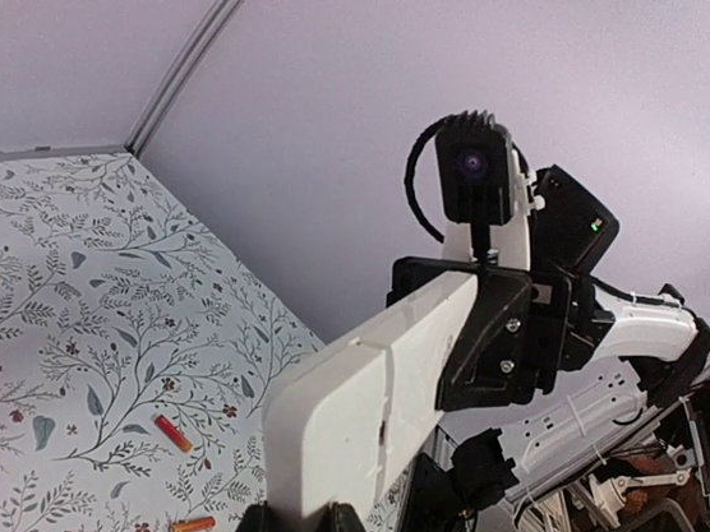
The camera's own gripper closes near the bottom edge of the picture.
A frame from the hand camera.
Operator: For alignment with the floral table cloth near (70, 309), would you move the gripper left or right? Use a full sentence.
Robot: To line up with the floral table cloth near (70, 309), the gripper must shift left.
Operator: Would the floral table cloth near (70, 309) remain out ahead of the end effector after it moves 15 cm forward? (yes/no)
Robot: yes
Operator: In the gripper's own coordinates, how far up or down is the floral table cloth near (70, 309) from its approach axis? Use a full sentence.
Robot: For the arm to point straight at the floral table cloth near (70, 309), its up/down shift in the end effector's frame is 9.4 cm down.
